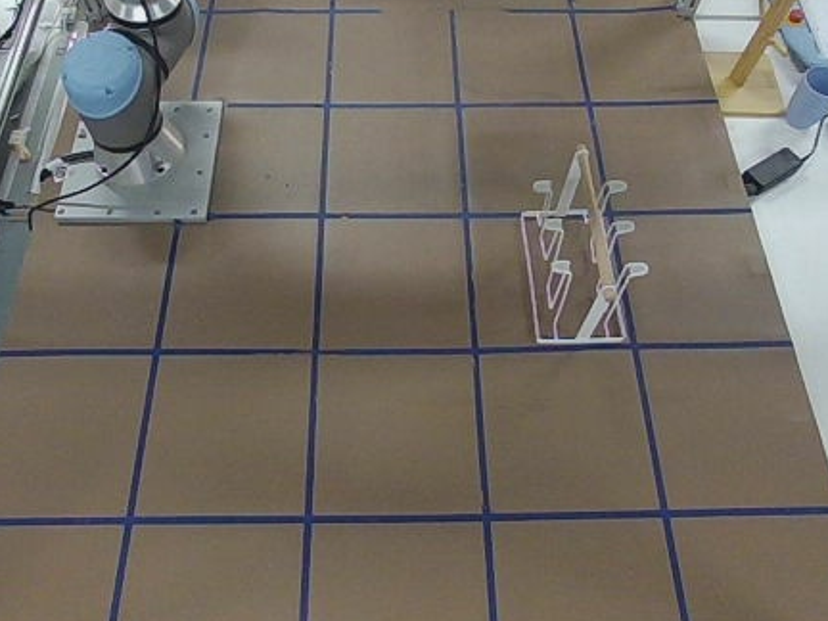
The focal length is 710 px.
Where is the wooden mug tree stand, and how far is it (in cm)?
(748, 81), 139.9 cm
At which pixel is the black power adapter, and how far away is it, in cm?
(775, 167), 129.0 cm
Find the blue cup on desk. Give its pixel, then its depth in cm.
(821, 87), 130.7 cm
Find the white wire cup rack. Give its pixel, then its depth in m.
(577, 278), 1.107 m
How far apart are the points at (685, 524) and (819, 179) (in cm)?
73.3
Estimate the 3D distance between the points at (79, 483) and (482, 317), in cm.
61.8
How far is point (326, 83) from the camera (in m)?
1.323
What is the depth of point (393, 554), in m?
0.921
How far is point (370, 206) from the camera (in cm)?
118.5
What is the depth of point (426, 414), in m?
1.012
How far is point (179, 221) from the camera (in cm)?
117.7
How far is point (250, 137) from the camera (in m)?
1.260
